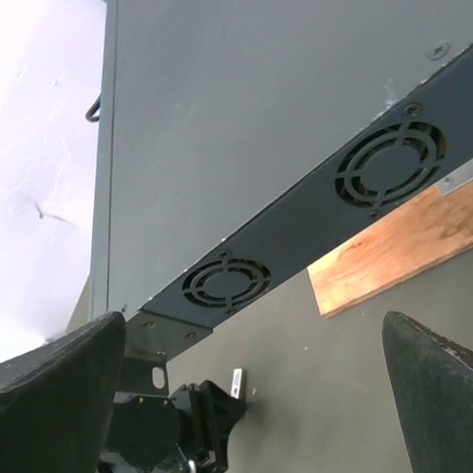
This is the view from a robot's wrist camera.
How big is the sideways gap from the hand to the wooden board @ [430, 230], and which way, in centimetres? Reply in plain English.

The left/right displacement of the wooden board @ [430, 230] relative to the tool tip is 17.2 centimetres to the right.

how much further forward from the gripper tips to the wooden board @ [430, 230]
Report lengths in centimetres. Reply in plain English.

To be level with the wooden board @ [430, 230], the gripper must still advance 22.1 centimetres.

